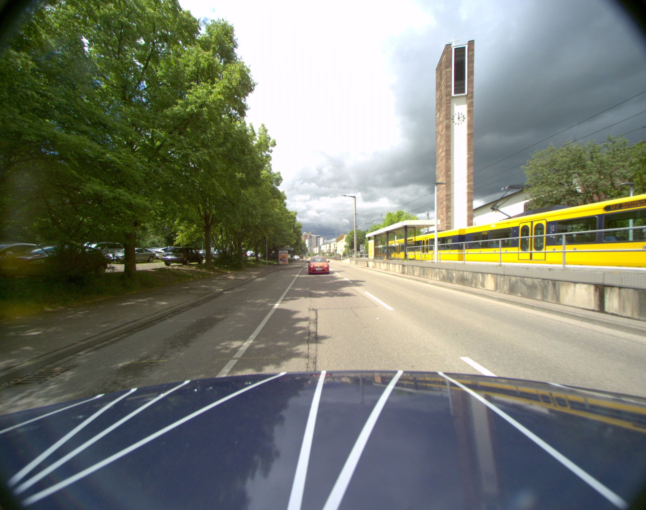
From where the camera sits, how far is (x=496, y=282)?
7.37 meters

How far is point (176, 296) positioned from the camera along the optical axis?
918 centimetres

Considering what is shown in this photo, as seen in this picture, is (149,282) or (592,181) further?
(592,181)

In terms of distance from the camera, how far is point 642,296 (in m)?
4.10

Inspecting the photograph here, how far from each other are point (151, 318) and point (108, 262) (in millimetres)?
5292

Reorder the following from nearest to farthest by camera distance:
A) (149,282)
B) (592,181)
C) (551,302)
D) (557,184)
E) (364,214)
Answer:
(551,302)
(149,282)
(592,181)
(557,184)
(364,214)

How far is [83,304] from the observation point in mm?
7193

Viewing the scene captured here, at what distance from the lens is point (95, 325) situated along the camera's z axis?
5.42 meters

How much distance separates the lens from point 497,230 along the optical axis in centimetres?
1412

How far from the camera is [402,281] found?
12.8 m

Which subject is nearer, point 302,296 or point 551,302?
point 551,302

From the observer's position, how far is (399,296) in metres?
8.56

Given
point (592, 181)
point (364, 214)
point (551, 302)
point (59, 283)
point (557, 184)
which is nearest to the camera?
point (551, 302)

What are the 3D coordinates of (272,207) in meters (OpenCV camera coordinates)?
(-5.02, -4.87, 22.16)

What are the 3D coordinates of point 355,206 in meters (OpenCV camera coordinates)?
(4.34, -7.09, 31.33)

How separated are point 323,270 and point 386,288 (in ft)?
26.4

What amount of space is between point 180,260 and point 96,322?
14.5 meters

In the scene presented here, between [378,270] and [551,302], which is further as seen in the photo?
[378,270]

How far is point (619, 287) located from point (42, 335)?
461 inches

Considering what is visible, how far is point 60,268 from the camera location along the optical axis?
8160 mm

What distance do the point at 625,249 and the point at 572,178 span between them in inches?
442

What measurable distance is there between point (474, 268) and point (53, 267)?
16.0 metres

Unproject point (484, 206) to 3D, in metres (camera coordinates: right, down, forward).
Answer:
(43.49, -13.97, 61.69)
